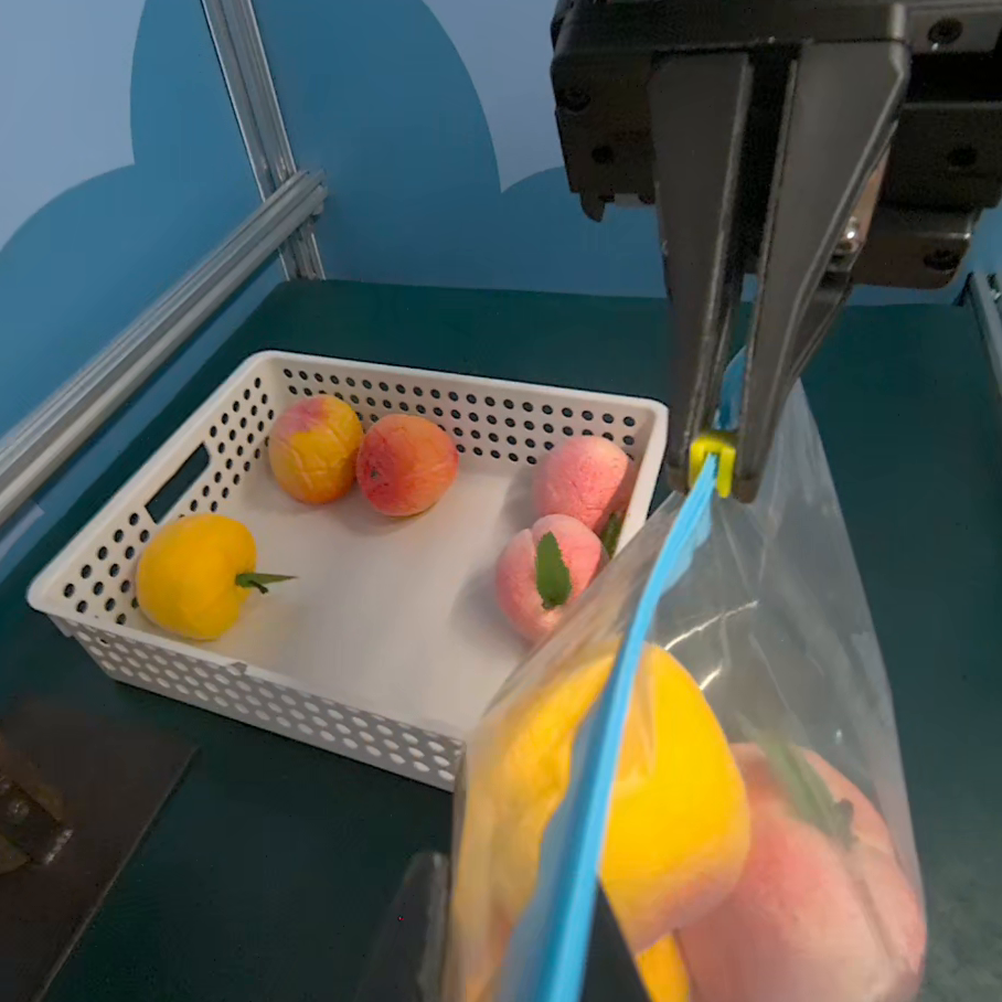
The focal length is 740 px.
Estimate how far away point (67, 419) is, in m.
0.570
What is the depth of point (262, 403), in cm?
57.4
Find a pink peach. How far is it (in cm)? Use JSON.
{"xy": [579, 482], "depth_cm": 48.3}
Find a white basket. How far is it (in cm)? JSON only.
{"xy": [366, 662], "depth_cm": 45.4}
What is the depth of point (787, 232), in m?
0.144
